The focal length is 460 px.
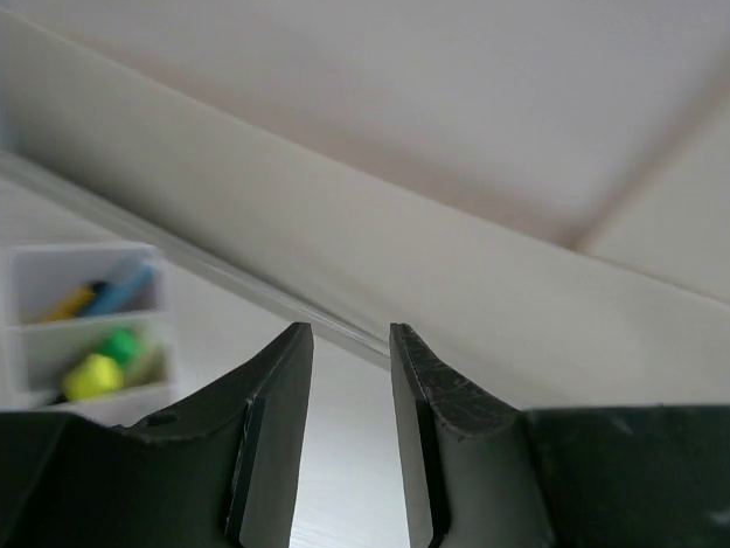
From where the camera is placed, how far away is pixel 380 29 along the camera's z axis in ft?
1.136

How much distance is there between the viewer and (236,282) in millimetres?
549

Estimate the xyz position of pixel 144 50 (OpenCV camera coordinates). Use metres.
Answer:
(-0.199, -0.201, 0.411)

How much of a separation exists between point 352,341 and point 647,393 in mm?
379

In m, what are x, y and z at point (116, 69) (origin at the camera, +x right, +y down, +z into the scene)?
(-0.234, -0.192, 0.429)

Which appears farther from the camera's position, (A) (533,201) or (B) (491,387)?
(B) (491,387)

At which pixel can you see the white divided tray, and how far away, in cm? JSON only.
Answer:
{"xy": [78, 269], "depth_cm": 33.5}

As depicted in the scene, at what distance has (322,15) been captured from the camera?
13.79 inches

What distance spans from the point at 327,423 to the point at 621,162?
0.376 m

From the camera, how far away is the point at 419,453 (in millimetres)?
73

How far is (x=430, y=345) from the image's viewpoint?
23.45 inches

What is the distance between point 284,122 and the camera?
16.65 inches

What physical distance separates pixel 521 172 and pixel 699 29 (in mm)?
148

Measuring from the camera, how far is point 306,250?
1.707 ft

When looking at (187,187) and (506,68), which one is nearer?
(506,68)

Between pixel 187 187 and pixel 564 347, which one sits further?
pixel 564 347

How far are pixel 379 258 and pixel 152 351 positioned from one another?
248 mm

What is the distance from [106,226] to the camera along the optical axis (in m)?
0.498
